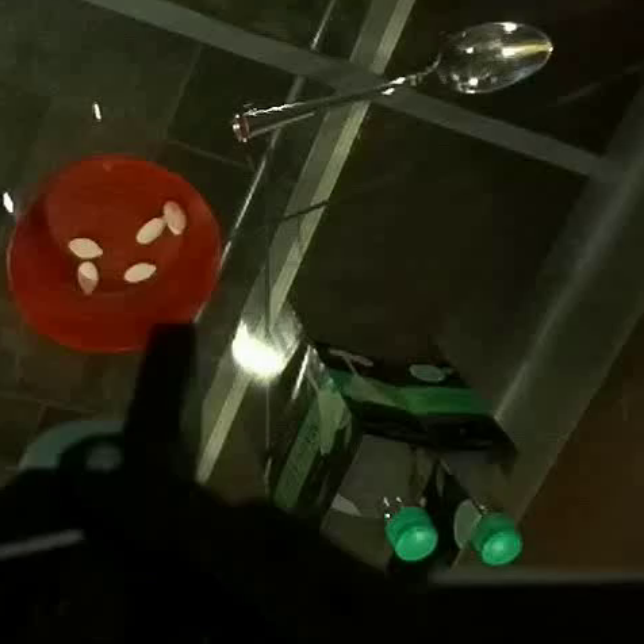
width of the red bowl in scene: 12.2 cm.
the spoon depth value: 60.5 cm.
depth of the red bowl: 58.3 cm.
